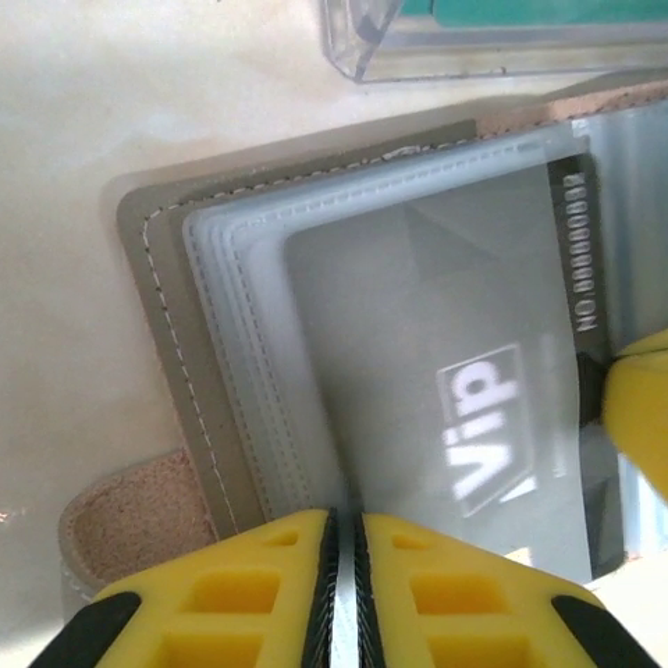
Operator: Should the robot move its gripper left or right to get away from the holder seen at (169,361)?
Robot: Right.
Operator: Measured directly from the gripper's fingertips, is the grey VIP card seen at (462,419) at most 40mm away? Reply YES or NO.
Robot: YES.
